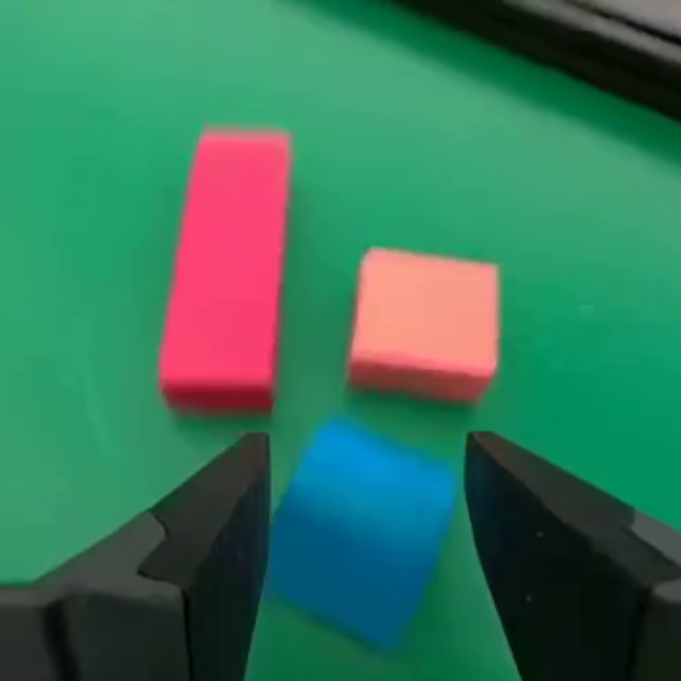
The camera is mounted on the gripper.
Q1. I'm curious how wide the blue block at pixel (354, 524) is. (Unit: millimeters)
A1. 30

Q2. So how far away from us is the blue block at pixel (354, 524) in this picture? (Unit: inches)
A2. 5

